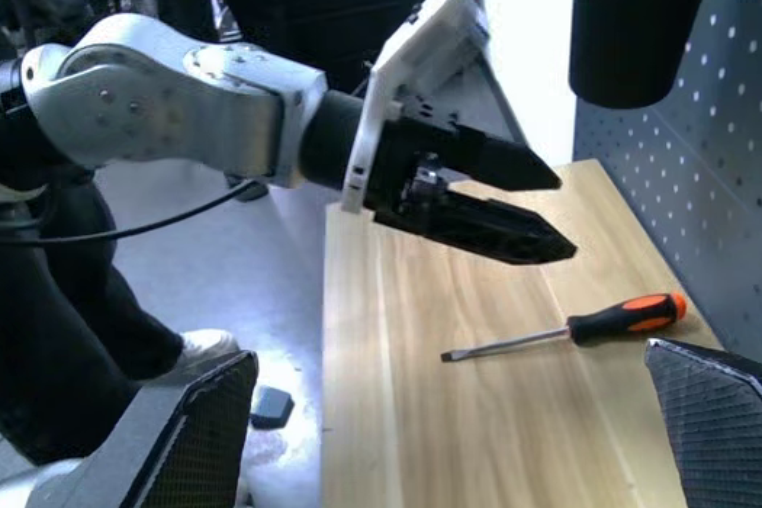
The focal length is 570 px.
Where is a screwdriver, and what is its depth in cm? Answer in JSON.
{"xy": [643, 314], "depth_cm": 41.2}
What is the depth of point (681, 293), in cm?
44.2
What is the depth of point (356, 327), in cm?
45.9
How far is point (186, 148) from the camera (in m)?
0.282
